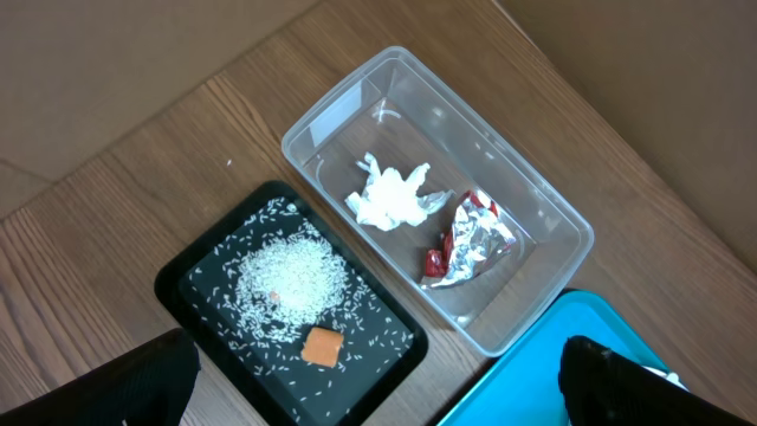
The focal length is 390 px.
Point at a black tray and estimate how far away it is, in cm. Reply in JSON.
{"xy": [345, 389], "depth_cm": 44.7}
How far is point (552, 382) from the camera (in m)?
0.474
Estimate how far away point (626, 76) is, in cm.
49.5
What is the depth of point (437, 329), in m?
0.474
